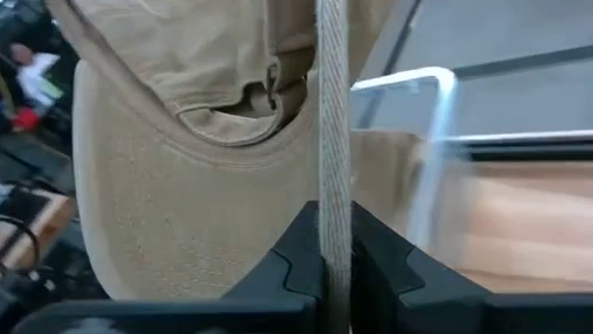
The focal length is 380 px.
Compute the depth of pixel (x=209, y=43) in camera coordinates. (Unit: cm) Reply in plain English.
I'd estimate 21.4 cm.
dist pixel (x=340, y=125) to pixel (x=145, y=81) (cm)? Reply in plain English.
roughly 16.6 cm
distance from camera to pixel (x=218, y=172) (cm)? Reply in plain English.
I'd estimate 20.3 cm.
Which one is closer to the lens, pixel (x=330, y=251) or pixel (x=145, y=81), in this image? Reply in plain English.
Pixel (x=330, y=251) is the nearer one.
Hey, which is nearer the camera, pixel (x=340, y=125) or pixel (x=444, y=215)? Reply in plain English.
Pixel (x=340, y=125).
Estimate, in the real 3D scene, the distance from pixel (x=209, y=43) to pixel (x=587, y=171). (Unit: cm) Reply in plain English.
I get 38.4 cm.
